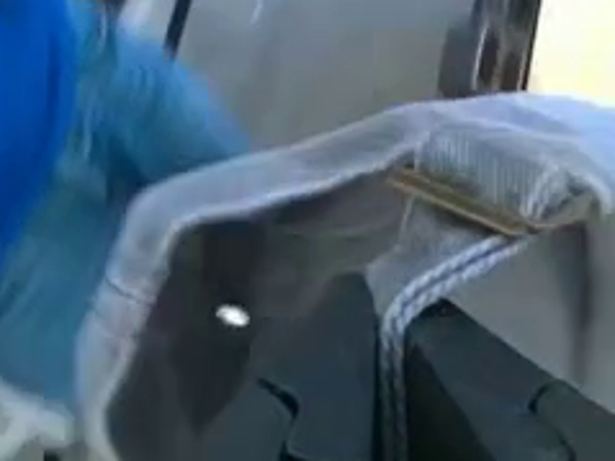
Q: So how far away from us is the surface at (281,117) in this picture?
A: 196.9 cm
Q: Please tell me the depth of the surface at (593,421) as seen from the camera.
A: 6.8 cm
Q: Quick one: depth of the surface at (263,86)?
A: 204.6 cm
Q: Depth estimate for the surface at (575,418), please.
A: 6.9 cm
Q: Looking from the camera, how much further away is the surface at (250,39) than the surface at (492,403)?
A: 205.9 cm
